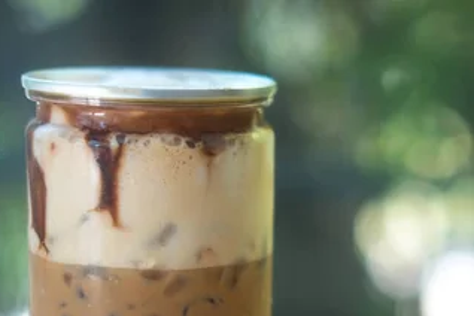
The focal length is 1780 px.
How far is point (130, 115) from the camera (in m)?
0.469
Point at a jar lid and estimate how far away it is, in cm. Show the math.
Position in the image: (149, 85)
Opposite edges: (21, 82), (275, 88)
Apparent size = sqrt((275 - 21)**2 + (88 - 82)**2) = 254 px
Real size ~ 6.8 cm
Depth = focal length * real size / apparent size = 1780 * 6.8 / 254 = 47.7 cm
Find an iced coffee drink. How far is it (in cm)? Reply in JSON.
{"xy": [149, 288], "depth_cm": 47.8}
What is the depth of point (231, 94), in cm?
47.1
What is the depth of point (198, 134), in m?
0.475
